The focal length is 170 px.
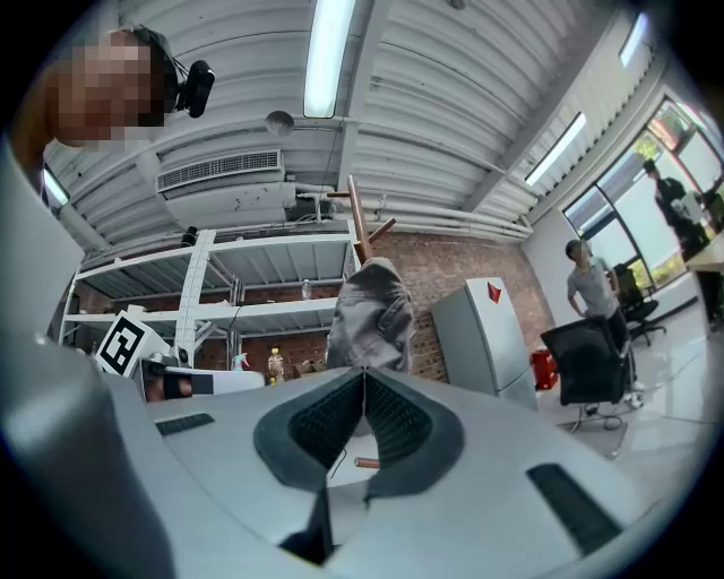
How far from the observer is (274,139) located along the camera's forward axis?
1.147 metres

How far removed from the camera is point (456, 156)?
5.139 ft

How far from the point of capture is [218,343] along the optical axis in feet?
3.763

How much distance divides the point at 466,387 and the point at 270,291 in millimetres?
1889

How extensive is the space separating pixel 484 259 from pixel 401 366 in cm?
285.4

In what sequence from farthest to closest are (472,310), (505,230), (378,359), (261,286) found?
1. (505,230)
2. (261,286)
3. (472,310)
4. (378,359)

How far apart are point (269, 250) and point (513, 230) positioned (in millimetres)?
3815

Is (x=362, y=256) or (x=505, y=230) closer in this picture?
(x=362, y=256)

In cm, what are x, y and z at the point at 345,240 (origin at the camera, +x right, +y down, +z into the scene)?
(-11.3, -28.7, 104.0)

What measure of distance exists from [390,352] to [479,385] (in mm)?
1346

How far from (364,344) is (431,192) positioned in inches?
96.47

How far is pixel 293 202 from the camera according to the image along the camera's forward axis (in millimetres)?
1492

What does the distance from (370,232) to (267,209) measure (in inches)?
46.76

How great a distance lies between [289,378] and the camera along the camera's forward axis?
1.194 m

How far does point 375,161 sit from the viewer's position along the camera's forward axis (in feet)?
5.129

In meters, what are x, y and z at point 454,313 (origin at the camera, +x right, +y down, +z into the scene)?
(0.760, 0.232, 1.328)

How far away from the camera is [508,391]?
0.875 meters

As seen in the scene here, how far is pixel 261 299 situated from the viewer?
4.616ft

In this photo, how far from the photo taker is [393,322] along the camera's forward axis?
0.229 metres

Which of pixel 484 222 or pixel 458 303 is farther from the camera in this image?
pixel 484 222

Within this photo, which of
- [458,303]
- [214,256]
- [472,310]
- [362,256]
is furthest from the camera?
[458,303]

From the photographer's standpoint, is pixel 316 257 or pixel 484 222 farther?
pixel 484 222

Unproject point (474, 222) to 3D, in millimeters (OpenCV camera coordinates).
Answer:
(1663, -962, 2213)
